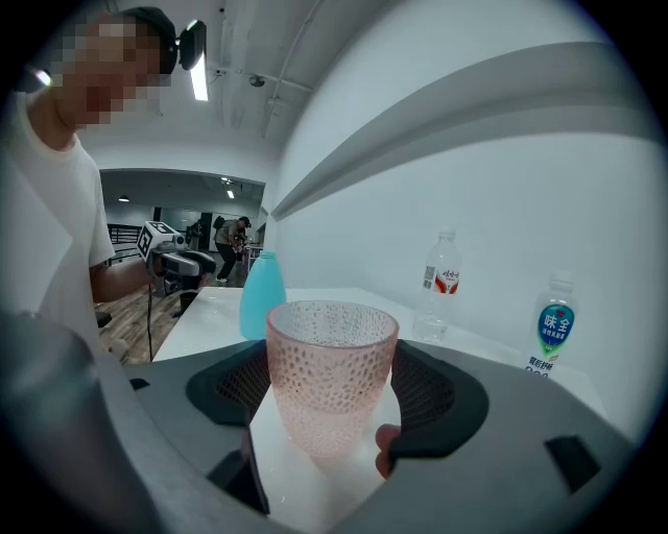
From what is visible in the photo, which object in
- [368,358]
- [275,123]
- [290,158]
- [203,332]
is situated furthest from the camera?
[275,123]

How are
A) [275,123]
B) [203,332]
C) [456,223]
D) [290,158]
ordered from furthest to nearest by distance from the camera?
1. [275,123]
2. [290,158]
3. [456,223]
4. [203,332]

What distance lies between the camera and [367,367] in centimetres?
6.2

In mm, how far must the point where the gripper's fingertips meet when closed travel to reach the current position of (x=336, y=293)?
459

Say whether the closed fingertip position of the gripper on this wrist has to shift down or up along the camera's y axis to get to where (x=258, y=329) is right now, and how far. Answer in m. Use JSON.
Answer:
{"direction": "down", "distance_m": 0.047}

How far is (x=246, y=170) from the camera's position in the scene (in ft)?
8.065

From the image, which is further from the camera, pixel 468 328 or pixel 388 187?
pixel 388 187

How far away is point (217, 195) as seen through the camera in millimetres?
3727

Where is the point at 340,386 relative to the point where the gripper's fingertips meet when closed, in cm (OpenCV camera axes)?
(1.0, 0.1, -4.7)

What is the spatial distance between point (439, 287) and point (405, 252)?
0.325m

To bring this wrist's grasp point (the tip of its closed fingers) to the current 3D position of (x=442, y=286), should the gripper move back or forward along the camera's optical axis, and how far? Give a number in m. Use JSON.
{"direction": "forward", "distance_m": 0.136}

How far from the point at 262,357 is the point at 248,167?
11.127 ft

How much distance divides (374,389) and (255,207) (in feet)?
16.858

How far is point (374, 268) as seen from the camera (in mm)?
689

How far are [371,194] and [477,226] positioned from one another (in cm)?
50.6

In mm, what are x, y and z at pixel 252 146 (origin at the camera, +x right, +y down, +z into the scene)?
(-1543, -2245, 2394)

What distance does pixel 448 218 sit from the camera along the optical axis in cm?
41.1

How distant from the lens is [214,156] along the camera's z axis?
2102 mm

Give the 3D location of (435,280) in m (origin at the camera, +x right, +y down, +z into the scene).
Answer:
(0.182, 0.028, 0.249)

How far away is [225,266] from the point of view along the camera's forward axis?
286.0cm

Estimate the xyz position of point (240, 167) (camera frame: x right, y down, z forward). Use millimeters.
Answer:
(-1702, -1784, 2388)

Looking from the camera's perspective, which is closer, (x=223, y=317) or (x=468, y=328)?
(x=223, y=317)

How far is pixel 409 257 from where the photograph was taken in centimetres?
53.3

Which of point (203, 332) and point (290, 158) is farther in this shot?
point (290, 158)

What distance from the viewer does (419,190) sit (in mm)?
501

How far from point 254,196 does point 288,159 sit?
117.51 inches

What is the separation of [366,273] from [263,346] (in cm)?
68.0
